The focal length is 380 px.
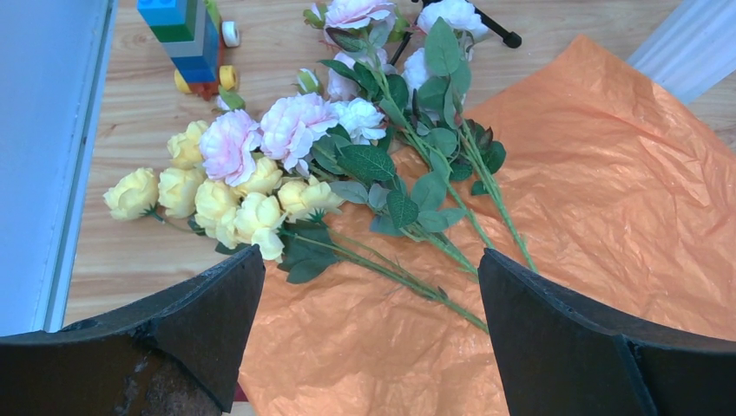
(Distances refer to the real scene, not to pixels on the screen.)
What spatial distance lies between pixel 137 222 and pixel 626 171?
19.83 inches

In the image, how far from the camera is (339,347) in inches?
13.41

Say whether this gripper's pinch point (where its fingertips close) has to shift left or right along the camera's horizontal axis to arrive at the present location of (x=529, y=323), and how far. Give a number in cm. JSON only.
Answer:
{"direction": "right", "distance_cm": 4.4}

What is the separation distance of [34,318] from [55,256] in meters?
0.064

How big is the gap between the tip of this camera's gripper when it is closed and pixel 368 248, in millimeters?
218

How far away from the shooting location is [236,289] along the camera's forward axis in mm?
118

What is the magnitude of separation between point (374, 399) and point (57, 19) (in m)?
0.553

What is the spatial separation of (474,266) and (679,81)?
0.281 meters

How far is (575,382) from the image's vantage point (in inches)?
3.12

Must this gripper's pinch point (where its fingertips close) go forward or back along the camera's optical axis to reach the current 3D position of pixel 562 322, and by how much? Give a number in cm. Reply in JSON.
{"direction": "back", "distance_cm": 6.5}

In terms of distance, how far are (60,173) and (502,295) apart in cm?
51.6

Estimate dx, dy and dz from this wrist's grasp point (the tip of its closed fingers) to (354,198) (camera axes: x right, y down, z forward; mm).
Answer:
(-17, -29, 193)

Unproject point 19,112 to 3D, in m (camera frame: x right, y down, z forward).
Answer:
(-0.368, -0.104, 0.384)

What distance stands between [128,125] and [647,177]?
21.93 inches

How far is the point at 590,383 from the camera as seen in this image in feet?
0.243

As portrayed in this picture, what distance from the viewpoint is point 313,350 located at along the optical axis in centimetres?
33.8

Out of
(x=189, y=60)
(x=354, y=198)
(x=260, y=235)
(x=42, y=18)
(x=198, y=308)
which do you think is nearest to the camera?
(x=198, y=308)

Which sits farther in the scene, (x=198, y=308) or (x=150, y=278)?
(x=150, y=278)

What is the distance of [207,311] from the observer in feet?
0.320

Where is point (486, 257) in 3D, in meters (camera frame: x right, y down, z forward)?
(0.042, 0.017, 0.141)

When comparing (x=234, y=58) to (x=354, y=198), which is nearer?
(x=354, y=198)

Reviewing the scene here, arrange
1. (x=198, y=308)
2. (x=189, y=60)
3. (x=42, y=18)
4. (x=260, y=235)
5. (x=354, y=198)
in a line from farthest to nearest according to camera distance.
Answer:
(x=42, y=18) → (x=189, y=60) → (x=354, y=198) → (x=260, y=235) → (x=198, y=308)

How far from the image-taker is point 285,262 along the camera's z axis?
35.0cm

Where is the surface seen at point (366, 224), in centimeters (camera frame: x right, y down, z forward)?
(-0.8, 1.2, 37.9)

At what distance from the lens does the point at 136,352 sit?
0.224 feet

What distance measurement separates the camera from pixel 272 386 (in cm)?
32.1

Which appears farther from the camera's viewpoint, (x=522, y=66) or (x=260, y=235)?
(x=522, y=66)
